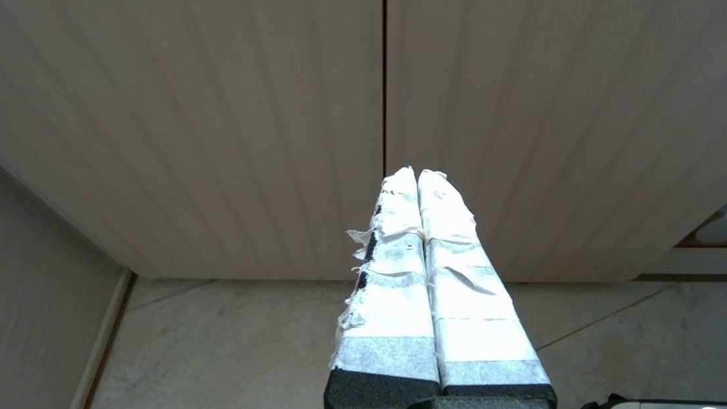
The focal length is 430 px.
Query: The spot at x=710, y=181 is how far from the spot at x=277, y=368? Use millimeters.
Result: 651
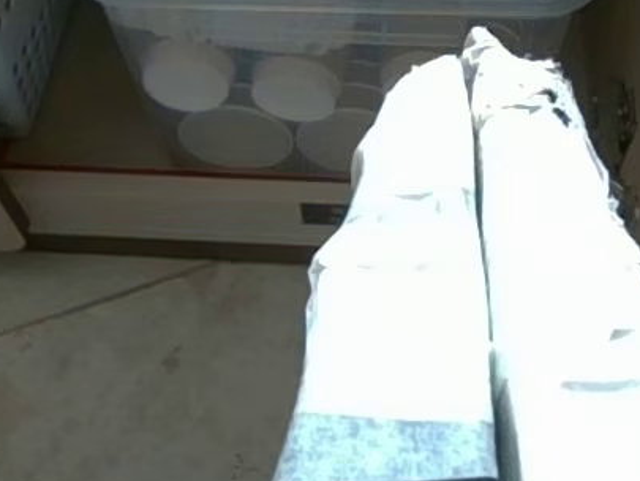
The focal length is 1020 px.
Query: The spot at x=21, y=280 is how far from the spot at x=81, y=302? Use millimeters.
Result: 51
